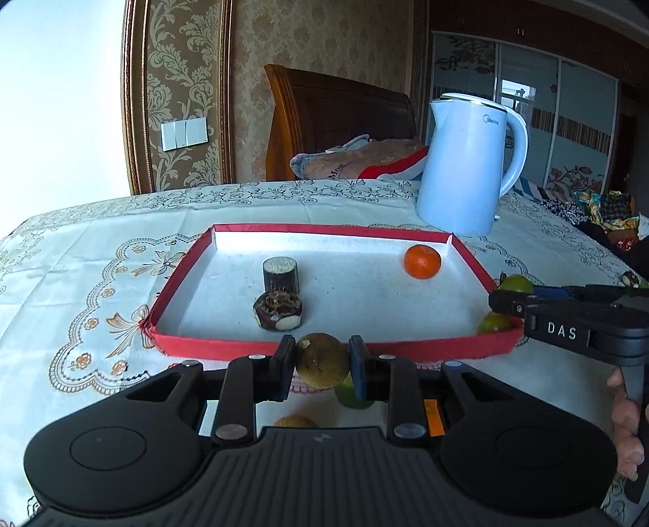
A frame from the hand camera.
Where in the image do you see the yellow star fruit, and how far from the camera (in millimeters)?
I don't see any yellow star fruit in this image.

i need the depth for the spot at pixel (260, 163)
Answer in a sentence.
I'd say 1264 mm.

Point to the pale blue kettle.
(467, 162)

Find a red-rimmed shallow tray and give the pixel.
(227, 347)

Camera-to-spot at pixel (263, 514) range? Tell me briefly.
37 mm.

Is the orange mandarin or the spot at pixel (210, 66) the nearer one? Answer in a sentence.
The orange mandarin is the nearer one.

